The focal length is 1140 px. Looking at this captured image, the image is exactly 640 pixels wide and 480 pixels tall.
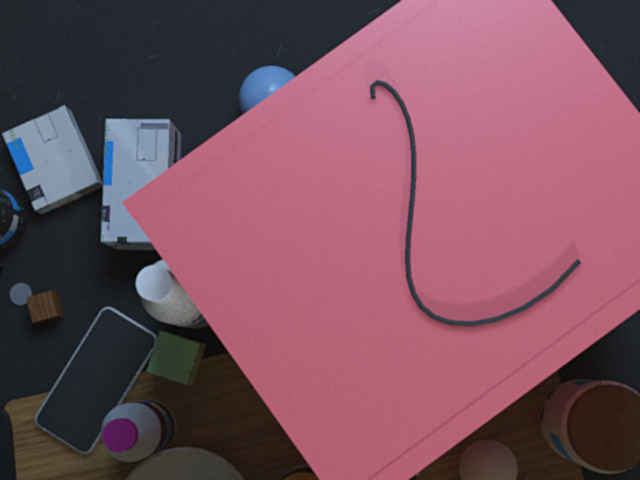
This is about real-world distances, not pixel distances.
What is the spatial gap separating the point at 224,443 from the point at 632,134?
22.88 inches

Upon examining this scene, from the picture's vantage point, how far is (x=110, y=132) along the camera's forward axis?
1133 millimetres

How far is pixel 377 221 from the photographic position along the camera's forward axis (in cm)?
76.1

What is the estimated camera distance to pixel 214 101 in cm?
121.0

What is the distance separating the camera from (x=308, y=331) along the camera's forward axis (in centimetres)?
75.4

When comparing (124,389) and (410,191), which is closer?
(410,191)

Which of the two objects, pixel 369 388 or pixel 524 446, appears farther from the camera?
pixel 524 446

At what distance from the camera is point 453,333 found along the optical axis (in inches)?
29.54

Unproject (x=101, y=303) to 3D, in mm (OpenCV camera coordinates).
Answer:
(-228, 66, 1191)

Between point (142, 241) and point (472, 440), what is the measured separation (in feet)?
1.271

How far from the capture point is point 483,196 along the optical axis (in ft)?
2.492

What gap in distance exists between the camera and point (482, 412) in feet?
2.439

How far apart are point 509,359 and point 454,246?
8.2 cm

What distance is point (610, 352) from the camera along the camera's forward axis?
1.164 meters

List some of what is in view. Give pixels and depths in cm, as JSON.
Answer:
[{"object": "bottle", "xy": [138, 430], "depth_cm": 104.2}]

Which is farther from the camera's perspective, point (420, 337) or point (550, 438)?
point (550, 438)

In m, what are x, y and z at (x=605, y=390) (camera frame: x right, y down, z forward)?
(0.253, 0.133, 1.012)

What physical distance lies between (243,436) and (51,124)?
378mm
